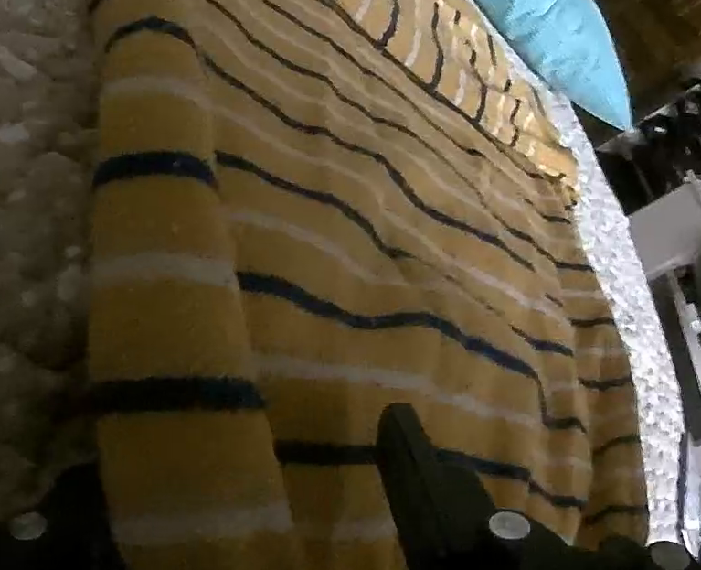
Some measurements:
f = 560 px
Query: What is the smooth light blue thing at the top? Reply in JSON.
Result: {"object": "pillow"}
Query: Quick check: how far is the yellow knit sweater at column 365, row 207 from the point at column 397, row 237, in millimetres?
Result: About 19 millimetres.
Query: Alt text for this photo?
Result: A mustard garment with dark and pale stripes lies spread out on a white textured surface, seen from a gripper's camera.
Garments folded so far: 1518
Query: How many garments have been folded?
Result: So far, 1518 garments have been folded.
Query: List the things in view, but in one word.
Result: Clothing
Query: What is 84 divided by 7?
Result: 84 divided by 7 is 12.
